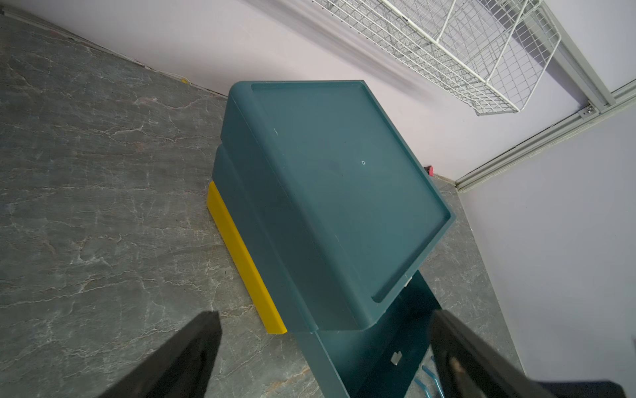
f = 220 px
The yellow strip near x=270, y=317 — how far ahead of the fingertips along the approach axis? 12.0 cm
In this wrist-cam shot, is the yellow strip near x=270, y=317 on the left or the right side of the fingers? left
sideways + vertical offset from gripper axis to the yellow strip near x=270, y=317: left: 6.2 cm / down: 16.1 cm
